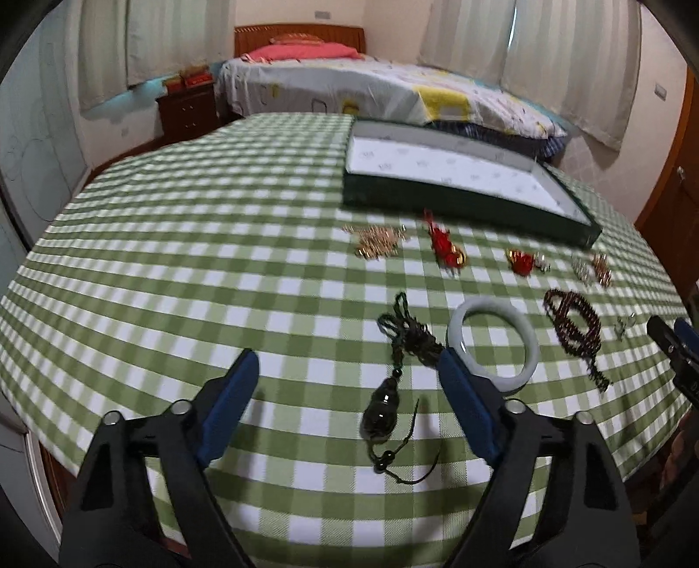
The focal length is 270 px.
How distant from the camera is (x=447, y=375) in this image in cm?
10.0

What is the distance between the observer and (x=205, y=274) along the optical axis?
0.18 metres

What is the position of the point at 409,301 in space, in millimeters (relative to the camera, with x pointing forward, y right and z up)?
(176, 40, -13)

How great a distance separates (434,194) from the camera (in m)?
0.23

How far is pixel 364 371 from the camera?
5.56 inches

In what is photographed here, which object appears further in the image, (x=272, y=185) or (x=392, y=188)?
(x=272, y=185)

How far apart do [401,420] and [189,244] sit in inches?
8.06

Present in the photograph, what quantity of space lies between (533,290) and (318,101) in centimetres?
89.6

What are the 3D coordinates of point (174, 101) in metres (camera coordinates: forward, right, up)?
(1.293, -1.257, 1.294)

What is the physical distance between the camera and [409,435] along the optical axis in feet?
0.39

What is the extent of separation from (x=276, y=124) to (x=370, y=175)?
37.6 cm

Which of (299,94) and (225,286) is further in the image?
(299,94)

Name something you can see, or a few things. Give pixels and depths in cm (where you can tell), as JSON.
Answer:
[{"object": "green-and-white checked tablecloth", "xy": [196, 262], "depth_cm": 18.5}, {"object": "pale jade bangle", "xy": [492, 345]}, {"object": "dark red beaded bracelet", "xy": [572, 323]}]

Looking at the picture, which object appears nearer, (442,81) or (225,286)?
(225,286)

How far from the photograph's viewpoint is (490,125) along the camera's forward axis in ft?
2.29

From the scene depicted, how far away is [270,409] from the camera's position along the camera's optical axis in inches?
4.82

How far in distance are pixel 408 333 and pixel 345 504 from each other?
0.10 metres

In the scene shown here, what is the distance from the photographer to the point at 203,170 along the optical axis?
28.9 centimetres
